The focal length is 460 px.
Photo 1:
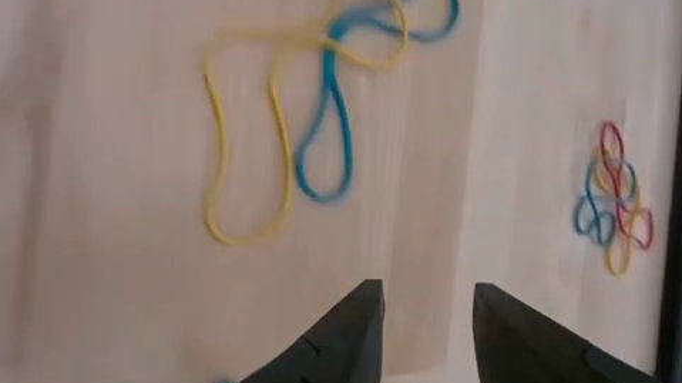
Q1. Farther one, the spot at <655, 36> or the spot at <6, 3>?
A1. the spot at <655, 36>

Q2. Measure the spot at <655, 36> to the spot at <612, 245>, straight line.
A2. 196 mm

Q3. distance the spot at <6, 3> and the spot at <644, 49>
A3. 432 mm

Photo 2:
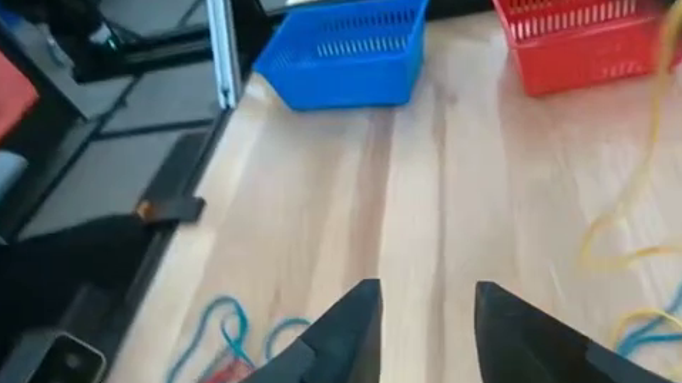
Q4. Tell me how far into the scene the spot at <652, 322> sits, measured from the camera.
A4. 233 mm

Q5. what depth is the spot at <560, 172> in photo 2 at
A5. 324 mm

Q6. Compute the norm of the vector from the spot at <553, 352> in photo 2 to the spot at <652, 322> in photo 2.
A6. 221 mm

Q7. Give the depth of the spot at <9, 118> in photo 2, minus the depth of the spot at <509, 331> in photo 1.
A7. 2020 mm

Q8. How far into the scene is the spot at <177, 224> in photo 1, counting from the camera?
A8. 169 mm

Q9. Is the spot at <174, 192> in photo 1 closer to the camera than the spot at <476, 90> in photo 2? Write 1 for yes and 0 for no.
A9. 1

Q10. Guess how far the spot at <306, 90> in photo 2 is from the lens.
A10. 450 mm

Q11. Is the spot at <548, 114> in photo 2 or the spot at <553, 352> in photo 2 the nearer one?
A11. the spot at <553, 352> in photo 2

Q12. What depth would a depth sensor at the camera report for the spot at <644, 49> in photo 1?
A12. 379 mm

